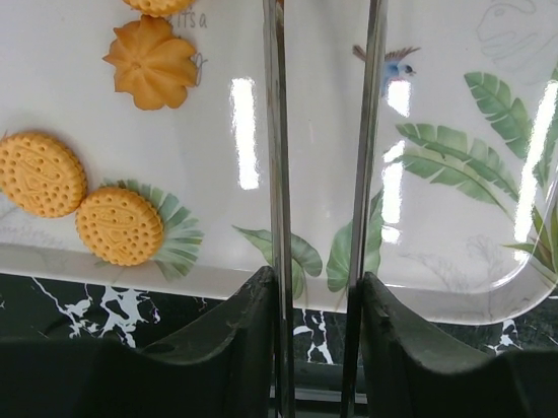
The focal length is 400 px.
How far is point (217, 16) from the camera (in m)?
0.18
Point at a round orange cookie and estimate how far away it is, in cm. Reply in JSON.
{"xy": [118, 223], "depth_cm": 21.7}
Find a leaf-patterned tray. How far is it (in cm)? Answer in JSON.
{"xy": [510, 73], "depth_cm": 18.8}
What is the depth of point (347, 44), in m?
0.19
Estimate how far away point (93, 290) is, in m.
0.26
